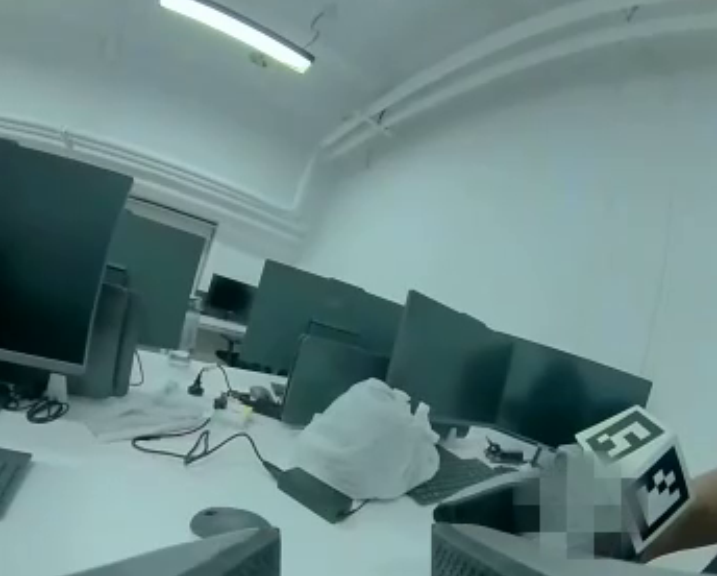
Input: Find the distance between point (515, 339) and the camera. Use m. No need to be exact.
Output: 1.09 m
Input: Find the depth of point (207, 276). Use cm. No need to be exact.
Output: 376 cm
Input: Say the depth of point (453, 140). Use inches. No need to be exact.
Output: 96 in
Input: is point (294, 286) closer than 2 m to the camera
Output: yep
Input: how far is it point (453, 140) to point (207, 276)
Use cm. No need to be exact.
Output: 306 cm
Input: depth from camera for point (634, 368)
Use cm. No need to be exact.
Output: 97 cm
